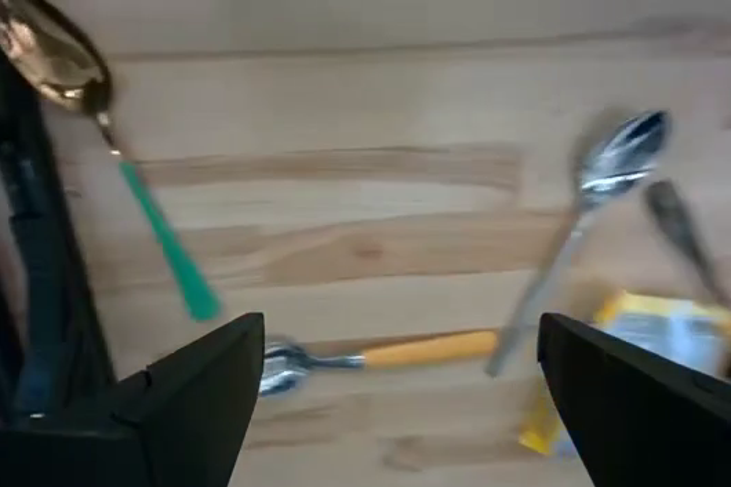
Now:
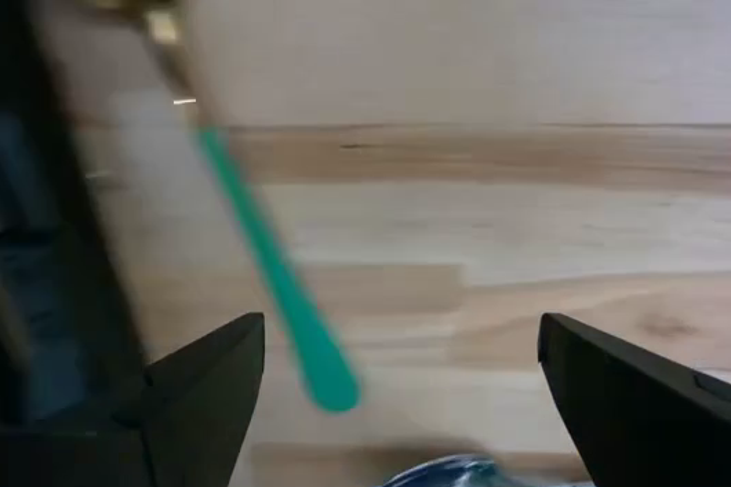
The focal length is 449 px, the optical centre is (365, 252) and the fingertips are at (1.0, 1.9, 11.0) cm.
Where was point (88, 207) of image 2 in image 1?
[64, 205]
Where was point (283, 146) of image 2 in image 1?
[163, 170]
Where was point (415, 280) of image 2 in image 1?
[238, 234]
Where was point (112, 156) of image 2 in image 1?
[76, 178]
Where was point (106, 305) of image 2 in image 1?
[71, 256]
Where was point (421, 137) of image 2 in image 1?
[228, 161]
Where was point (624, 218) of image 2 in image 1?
[330, 194]
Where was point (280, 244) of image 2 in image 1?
[165, 220]
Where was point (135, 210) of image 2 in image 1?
[87, 207]
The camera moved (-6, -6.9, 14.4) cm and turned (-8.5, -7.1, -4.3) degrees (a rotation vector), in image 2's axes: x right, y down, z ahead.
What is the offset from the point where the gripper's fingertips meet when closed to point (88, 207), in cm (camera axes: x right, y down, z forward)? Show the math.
Same point in image 1: (64, 205)
Lens distortion: small
With the camera's turn undone = (64, 205) rotated by (8.5, 7.1, 4.3) degrees = (138, 122)
Parallax in y = 122 - 207 = -85 px
Pixels from centre = 122 - 252 = -130 px
Depth = (focal length * move down - pixels from centre * move ahead) / parallax = (449 * (-6.9) - (-130) * 14.4) / (-85) = (-3098.1 - (-1872)) / (-85) = -1226.1 / (-85) = 14.4 cm
Right of the camera = (x - centre x) * depth / focal length = (88 - 365) * 14.4 / 449 = -8.9 cm
Down from the camera = (y - centre y) * depth / focal length = (207 - 252) * 14.4 / 449 = -1.4 cm
Offset = (right, down, depth) - fingertips = (-8.9, -1.4, 14.4) - (1.0, 1.9, 11.0) = (-9.9, -3.3, 3.4) cm
If I closed now, would that point be between the fingertips? no
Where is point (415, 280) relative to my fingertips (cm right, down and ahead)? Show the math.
Same point in image 1: (238, 234)
Lens distortion: small
With the camera's turn undone = (238, 234) rotated by (8.5, 7.1, 4.3) degrees = (299, 160)
Parallax in y = 160 - 280 = -120 px
Pixels from centre = 160 - 252 = -92 px
Depth = (focal length * move down - pixels from centre * move ahead) / parallax = (449 * (-6.9) - (-92) * 14.4) / (-120) = (-3098.1 - (-1324.8)) / (-120) = -1773.3 / (-120) = 14.8 cm
Right of the camera = (x - centre x) * depth / focal length = (415 - 365) * 14.8 / 449 = 1.6 cm
Down from the camera = (y - centre y) * depth / focal length = (280 - 252) * 14.8 / 449 = 0.9 cm
Offset = (right, down, depth) - fingertips = (1.6, 0.9, 14.8) - (1.0, 1.9, 11.0) = (0.6, -1.0, 3.8) cm
If I closed now, would that point be between the fingertips? no
